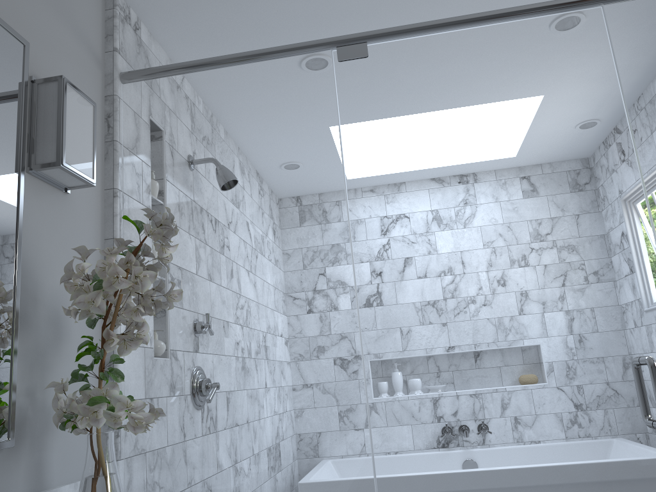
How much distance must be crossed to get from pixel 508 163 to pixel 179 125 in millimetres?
3709

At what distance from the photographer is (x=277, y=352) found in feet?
19.2

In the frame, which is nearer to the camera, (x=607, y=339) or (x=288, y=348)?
(x=607, y=339)

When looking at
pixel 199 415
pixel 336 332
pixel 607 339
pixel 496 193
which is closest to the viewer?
pixel 199 415

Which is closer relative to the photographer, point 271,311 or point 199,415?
point 199,415

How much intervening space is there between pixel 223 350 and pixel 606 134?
466 cm

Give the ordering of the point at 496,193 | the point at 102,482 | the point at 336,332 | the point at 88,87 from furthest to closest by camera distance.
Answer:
the point at 496,193, the point at 336,332, the point at 88,87, the point at 102,482

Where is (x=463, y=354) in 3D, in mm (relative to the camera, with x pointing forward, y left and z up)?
(5689, -1357, -1087)

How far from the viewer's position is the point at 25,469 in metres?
1.28

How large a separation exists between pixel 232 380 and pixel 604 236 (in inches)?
161

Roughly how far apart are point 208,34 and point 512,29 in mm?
4404

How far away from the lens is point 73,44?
1.71m

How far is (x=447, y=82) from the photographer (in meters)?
6.00

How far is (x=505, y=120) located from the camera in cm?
672

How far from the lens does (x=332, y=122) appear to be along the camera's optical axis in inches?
250

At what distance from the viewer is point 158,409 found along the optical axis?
125cm

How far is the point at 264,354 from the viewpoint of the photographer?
18.3 ft

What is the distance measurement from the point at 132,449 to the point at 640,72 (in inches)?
229

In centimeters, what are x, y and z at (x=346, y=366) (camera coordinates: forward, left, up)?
(585, -19, -124)

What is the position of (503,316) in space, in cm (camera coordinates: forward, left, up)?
(572, -176, -71)

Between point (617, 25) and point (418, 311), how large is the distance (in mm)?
3439

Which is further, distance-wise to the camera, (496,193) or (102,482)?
(496,193)

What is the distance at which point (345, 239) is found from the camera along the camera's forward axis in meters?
6.64
